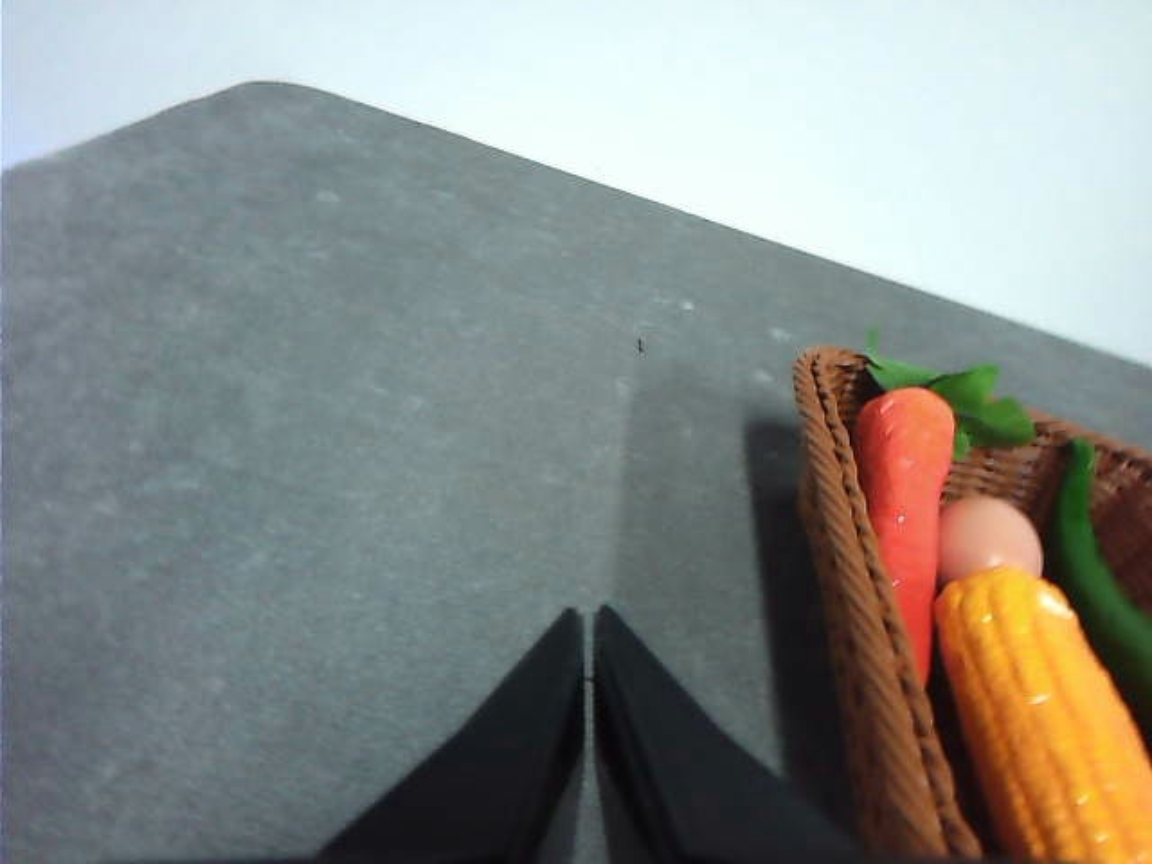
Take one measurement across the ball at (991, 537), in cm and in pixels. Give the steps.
True size ~ 4.1 cm
Edge pixels: (940, 541), (1037, 535)
Apparent size = sqrt((1037 - 940)**2 + (541 - 535)**2) = 97 px
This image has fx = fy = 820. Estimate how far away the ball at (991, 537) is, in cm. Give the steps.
Depth = focal length * true size / apparent size = 820 * 4.1 / 97 = 34.7 cm
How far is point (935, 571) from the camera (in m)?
0.314
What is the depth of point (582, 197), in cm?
68.5
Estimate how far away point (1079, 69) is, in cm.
64.3
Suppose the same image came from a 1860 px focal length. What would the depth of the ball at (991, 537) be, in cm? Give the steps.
Depth = focal length * true size / apparent size = 1860 * 4.1 / 97 = 78.6 cm
